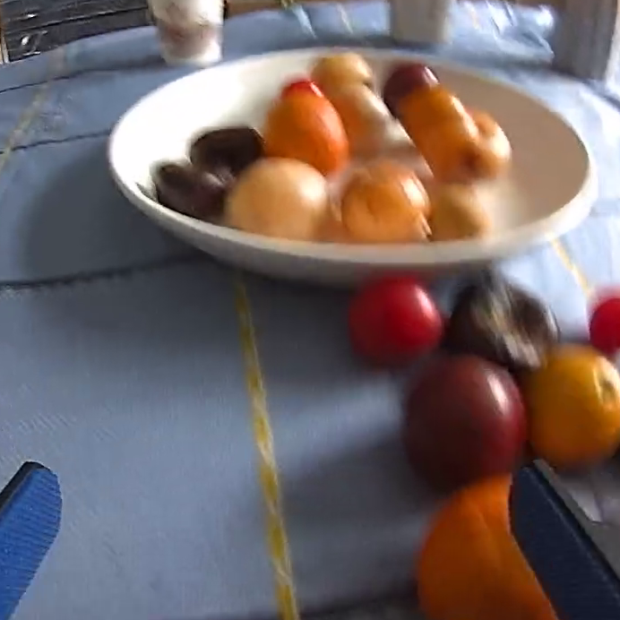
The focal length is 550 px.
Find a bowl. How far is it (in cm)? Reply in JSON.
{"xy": [542, 195], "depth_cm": 25.6}
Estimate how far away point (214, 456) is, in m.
0.177
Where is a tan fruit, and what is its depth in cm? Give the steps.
Location: (279, 200)
Edges: (232, 188), (326, 207)
Span in pixels = sqrt((326 - 232)^2 + (207 - 188)^2) = 96 px
Physical span: about 4.0 cm
Depth = focal length * physical span / span in pixels = 550 * 4.0 / 96 = 22.9 cm
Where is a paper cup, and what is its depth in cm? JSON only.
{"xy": [184, 2], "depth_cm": 41.9}
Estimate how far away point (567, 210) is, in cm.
20.6
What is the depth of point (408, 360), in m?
0.191
